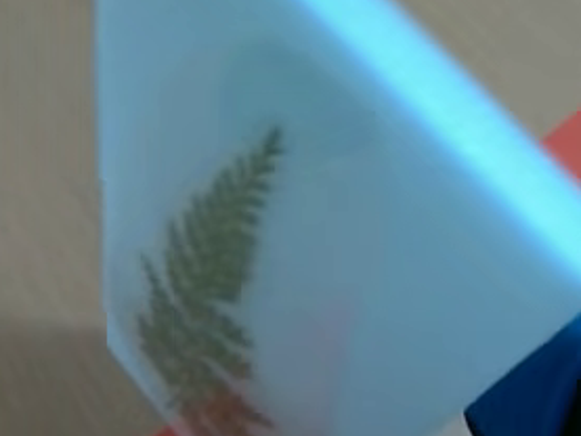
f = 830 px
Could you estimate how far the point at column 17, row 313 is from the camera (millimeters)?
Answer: 165 mm
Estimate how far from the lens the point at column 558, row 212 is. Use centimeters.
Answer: 6.2 cm
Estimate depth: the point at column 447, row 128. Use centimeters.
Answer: 6.3 cm
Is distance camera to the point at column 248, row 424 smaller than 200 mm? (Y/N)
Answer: Y
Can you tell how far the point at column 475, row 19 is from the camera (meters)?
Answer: 0.222 m
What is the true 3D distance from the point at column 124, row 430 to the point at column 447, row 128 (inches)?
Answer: 4.5 in
